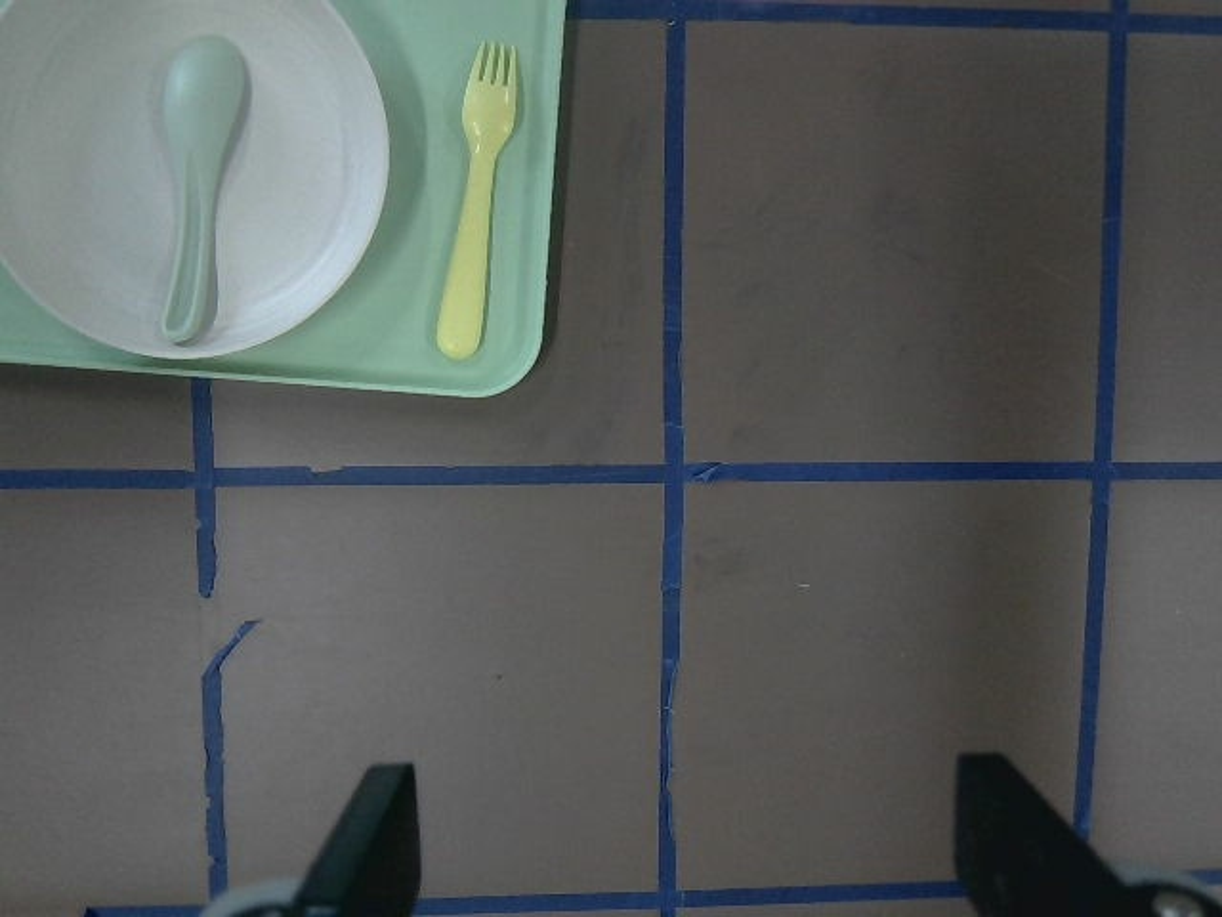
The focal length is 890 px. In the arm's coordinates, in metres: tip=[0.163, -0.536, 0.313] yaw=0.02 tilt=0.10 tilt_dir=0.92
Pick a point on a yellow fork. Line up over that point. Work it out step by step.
Yellow fork: at (489, 106)
Spot straight below the gripper: (605, 556)
Offset right in the picture ≈ -0.052 m
Offset up in the picture ≈ 0.233 m
Picture right, in the arm's axes = (cos(yaw), sin(yaw)) = (cos(0.02), sin(0.02)) = (1.000, 0.020)
Picture up, in the arm's axes = (-sin(yaw), cos(yaw)) = (-0.020, 1.000)
Move = offset right × picture right + offset up × picture up = -0.052 × (1.000, 0.020) + 0.233 × (-0.020, 1.000) = (-0.057, 0.232) m
Goal = tip + move = (0.163, -0.536) + (-0.057, 0.232) = (0.106, -0.304) m
Distance to move = √((-0.057)² + 0.232²) = 0.239 m
Already lined up (within 0.02 m)? 0.239 ≥ 0.02, so no
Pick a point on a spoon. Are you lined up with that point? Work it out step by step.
Spoon: at (205, 81)
Spot straight below the gripper: (605, 556)
Offset right in the picture ≈ -0.192 m
Offset up in the picture ≈ 0.246 m
Picture right, in the arm's axes = (cos(yaw), sin(yaw)) = (cos(0.02), sin(0.02)) = (1.000, 0.020)
Picture up, in the arm's axes = (-sin(yaw), cos(yaw)) = (-0.020, 1.000)
Move = offset right × picture right + offset up × picture up = -0.192 × (1.000, 0.020) + 0.246 × (-0.020, 1.000) = (-0.197, 0.242) m
Goal = tip + move = (0.163, -0.536) + (-0.197, 0.242) = (-0.034, -0.294) m
Distance to move = √((-0.197)² + 0.242²) = 0.312 m
Lined up (within 0.02 m)? 0.312 ≥ 0.02, so no
